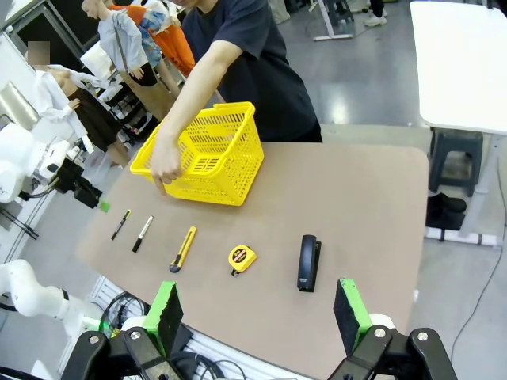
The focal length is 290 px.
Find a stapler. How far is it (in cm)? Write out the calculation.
Position in the image: (308, 263)
Edge pixels: (304, 291), (312, 235)
Apparent span = √((312 − 304)² + (291 − 235)²) = 57 px
Physical span ≈ 12.0 cm
Distance from the camera = focal length × physical span ÷ apparent span = 290 × 12.0 ÷ 57 = 61.1 cm
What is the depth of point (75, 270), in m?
2.375
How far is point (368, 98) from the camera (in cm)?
219.7
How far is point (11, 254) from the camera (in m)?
2.886
